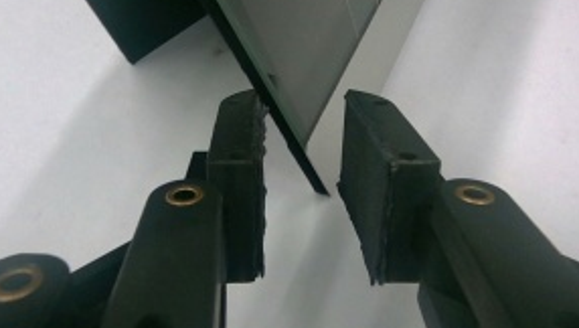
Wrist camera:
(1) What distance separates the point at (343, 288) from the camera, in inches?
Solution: 5.0
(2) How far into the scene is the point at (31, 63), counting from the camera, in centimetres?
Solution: 17.8
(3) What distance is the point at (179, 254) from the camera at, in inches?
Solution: 2.5
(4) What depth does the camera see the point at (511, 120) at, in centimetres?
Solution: 14.3
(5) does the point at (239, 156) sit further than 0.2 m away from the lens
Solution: nope
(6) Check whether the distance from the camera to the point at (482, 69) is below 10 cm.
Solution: nope
